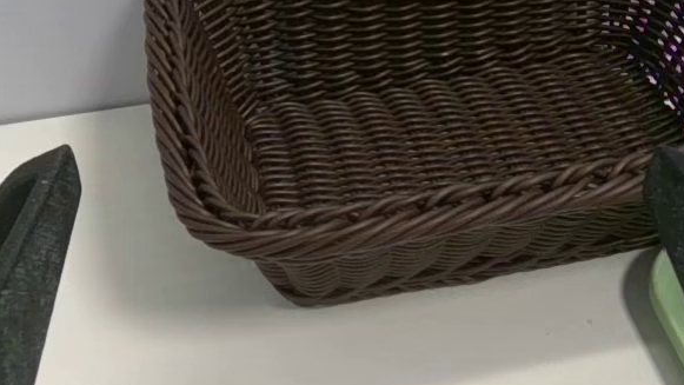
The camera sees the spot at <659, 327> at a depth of 34cm.
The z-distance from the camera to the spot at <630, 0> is 44cm.
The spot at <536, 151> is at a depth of 40cm.
